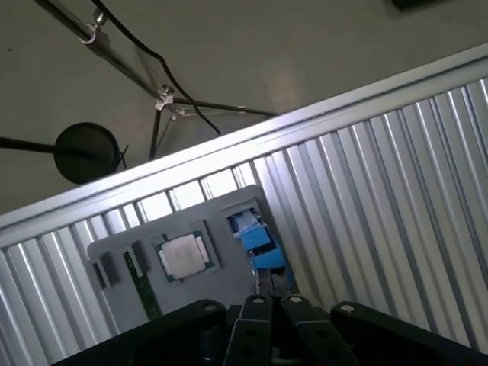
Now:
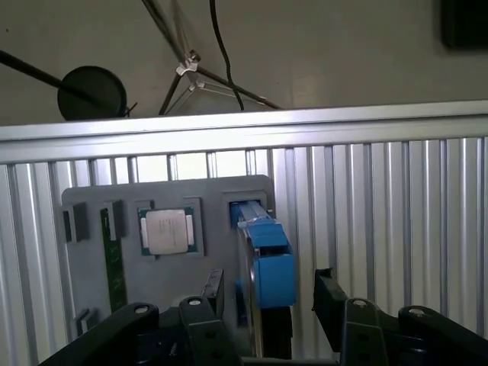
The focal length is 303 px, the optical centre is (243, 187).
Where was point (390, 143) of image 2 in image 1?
[353, 126]
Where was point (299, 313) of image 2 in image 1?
[317, 295]
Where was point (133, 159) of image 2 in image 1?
[138, 203]
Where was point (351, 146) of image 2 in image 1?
[320, 138]
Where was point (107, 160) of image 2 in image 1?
[117, 210]
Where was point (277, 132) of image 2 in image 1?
[253, 145]
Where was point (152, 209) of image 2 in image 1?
[166, 241]
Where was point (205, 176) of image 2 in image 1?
[203, 200]
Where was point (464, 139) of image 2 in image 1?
[417, 104]
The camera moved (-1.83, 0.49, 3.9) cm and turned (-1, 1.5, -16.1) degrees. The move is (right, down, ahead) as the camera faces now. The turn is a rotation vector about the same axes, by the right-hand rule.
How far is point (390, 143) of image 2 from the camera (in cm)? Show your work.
In image 1: (353, 126)
Lens distortion: small
Corrected for the turn = (353, 126) rotated by (1, -1.5, 16.1) degrees = (358, 153)
Parallax in x = 358 - 390 = -32 px
Pixels from centre = 358 - 243 = 115 px
Depth = (focal length × move right - pixels from centre × move ahead) / parallax = (303 × (-1.83) - 115 × 3.9) / (-32) = (-554.49 - 448.5) / (-32) = -1002.99 / (-32) = 31.3 cm
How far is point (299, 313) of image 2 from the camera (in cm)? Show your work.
In image 1: (317, 295)
Lens distortion: small
Corrected for the turn = (317, 295) rotated by (1, -1.5, 16.1) degrees = (277, 304)
Parallax in x = 277 - 299 = -22 px
Pixels from centre = 277 - 243 = 34 px
Depth = (focal length × move right - pixels from centre × move ahead) / parallax = (303 × (-1.83) - 34 × 3.9) / (-22) = (-554.49 - 132.6) / (-22) = -687.09 / (-22) = 31.2 cm
